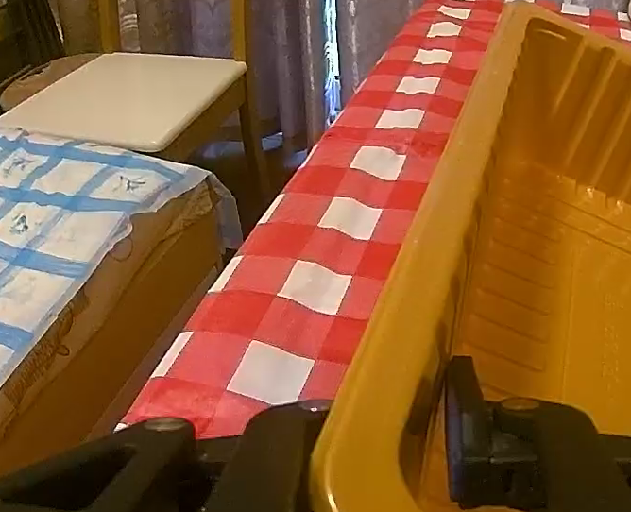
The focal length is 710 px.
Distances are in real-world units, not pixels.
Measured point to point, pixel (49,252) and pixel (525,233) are 670 millimetres apart.
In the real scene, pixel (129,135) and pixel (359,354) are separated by 1155 millimetres, point to point.
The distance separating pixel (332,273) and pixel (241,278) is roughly 41 millimetres.
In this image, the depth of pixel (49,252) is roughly 806 millimetres.
